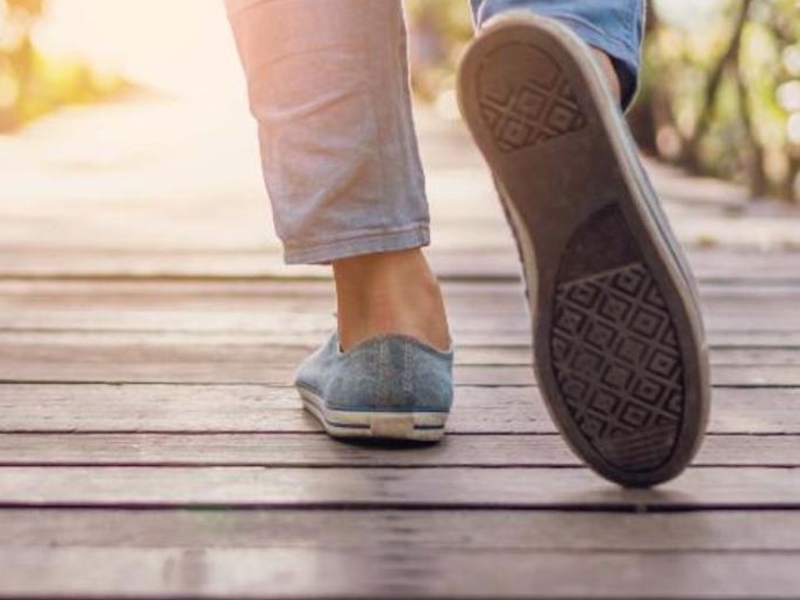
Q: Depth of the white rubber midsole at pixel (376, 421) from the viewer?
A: 4.7 feet
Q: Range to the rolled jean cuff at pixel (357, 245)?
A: 4.7 feet
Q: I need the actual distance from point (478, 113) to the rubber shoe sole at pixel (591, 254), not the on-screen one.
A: 0.3 feet
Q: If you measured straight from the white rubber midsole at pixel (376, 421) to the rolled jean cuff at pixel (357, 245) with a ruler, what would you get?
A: 0.4 feet
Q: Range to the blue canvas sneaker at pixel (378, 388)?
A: 4.7 feet
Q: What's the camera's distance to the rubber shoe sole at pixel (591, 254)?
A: 4.2 feet
